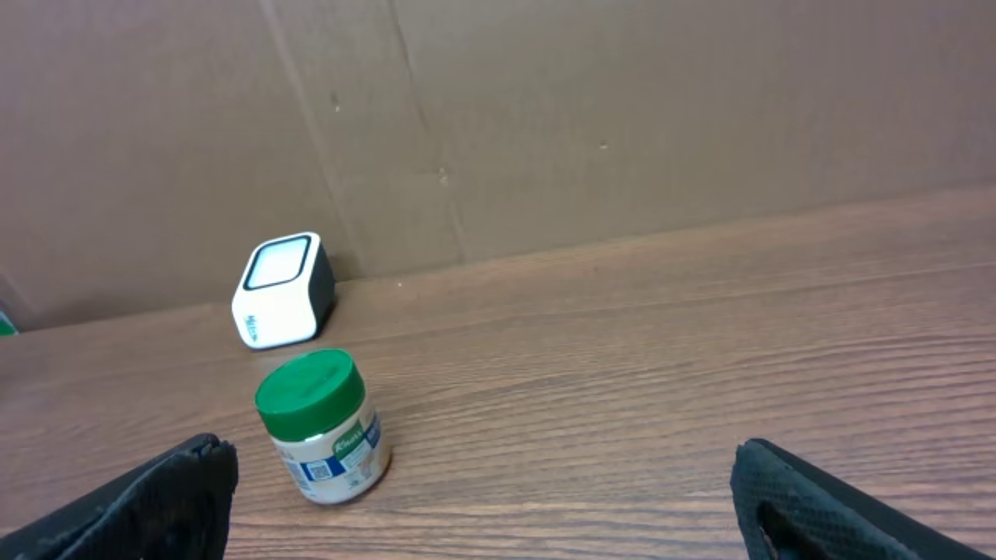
<question>Tell me the width of the green-lidded jar at <316, 411> in the real world. (Unit: centimetres) Digits only.</question>
<answer>6.2</answer>
<question>How far is the green-lidded jar at <316, 411> from me, looking through this camera? (Unit: centimetres) Digits only.</question>
<answer>30.3</answer>
<question>What's the biggest dimension of the green-lidded jar at <316, 411>? (Unit: centimetres) Digits only.</question>
<answer>9.9</answer>
